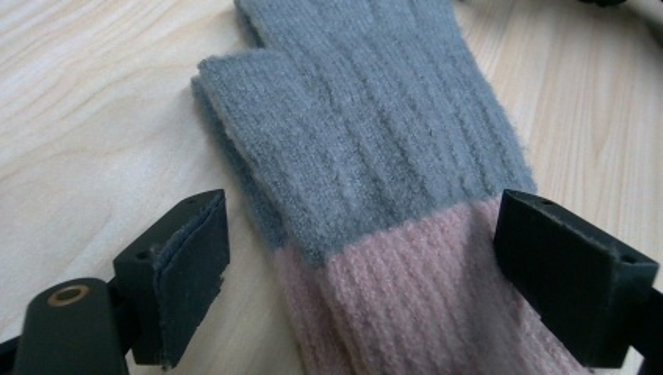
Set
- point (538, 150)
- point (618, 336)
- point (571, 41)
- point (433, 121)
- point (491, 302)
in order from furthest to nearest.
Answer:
point (571, 41) > point (538, 150) > point (433, 121) > point (491, 302) > point (618, 336)

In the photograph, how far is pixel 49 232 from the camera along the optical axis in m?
0.092

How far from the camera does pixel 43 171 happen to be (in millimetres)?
97

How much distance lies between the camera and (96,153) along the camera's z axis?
103 mm

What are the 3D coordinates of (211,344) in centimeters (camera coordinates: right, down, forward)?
(-3.3, 4.4, 9.3)

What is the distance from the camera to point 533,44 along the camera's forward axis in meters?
0.196

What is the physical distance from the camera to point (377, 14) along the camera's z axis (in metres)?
0.144

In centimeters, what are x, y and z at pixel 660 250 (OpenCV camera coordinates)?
(15.8, 3.1, 16.1)

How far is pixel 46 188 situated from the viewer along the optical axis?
0.312ft

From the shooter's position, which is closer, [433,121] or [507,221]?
[507,221]

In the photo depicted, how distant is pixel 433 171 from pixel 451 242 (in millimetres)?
23

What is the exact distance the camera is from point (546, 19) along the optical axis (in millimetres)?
210

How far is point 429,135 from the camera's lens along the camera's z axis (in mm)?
113

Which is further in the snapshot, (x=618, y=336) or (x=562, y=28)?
(x=562, y=28)

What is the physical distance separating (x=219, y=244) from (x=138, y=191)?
0.041m

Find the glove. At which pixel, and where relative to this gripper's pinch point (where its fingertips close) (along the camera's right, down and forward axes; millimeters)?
(368, 164), offset (0, -13, -13)

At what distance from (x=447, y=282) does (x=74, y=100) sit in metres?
0.126

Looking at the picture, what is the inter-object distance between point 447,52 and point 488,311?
0.358 feet
